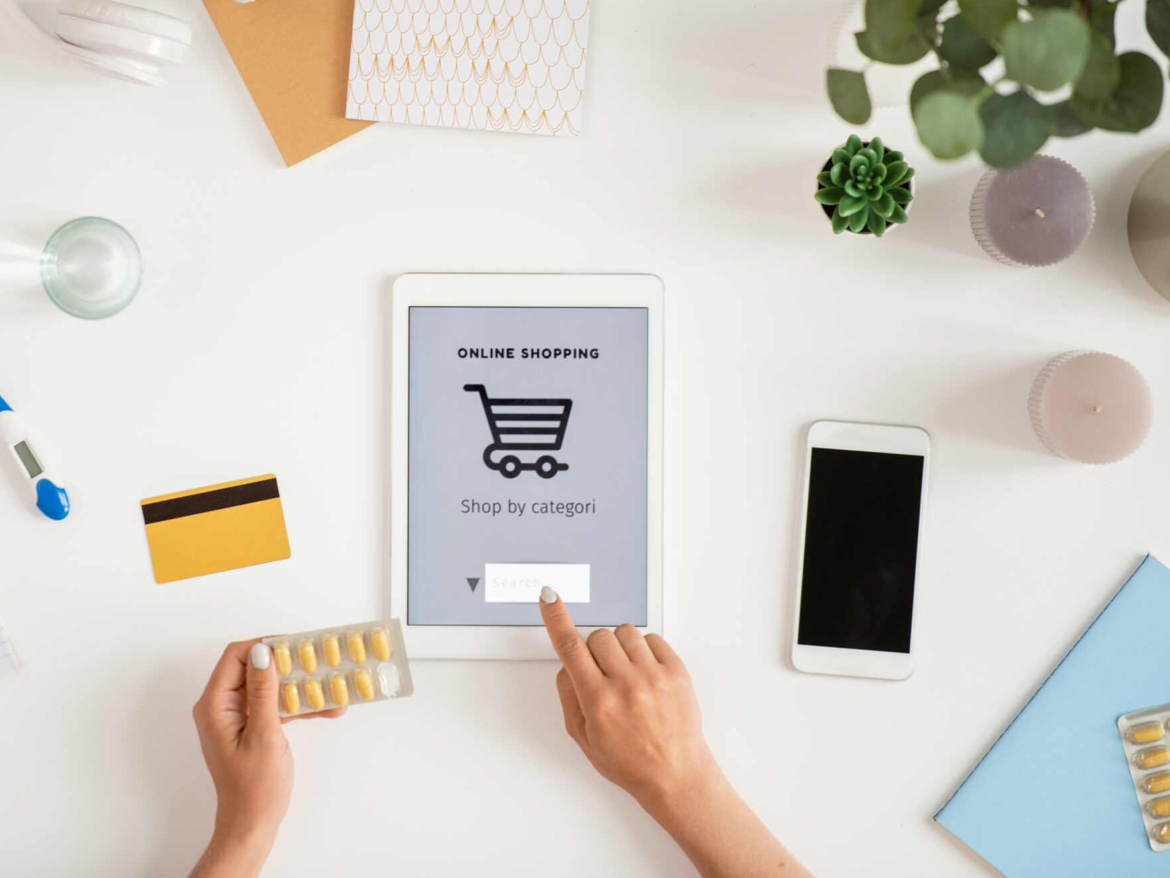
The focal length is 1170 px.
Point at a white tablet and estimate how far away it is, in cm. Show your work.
Position in the image: (525, 457)
Opposite edges: (508, 656), (539, 276)
Size in pixels = sqrt((539 - 508)^2 + (656 - 276)^2) = 381 px
Physical size ≈ 24.0 cm
Depth = focal length * physical size / size in pixels = 1170 * 24.0 / 381 = 73.7 cm
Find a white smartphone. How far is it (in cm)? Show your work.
Position in the image: (861, 550)
Opposite edges: (850, 673), (868, 423)
Size in pixels = sqrt((868 - 850)^2 + (673 - 423)^2) = 251 px
Physical size ≈ 15.7 cm
Depth = focal length * physical size / size in pixels = 1170 * 15.7 / 251 = 73.2 cm
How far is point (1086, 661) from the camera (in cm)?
73.4
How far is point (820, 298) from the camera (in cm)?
73.2
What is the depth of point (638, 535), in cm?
73.4
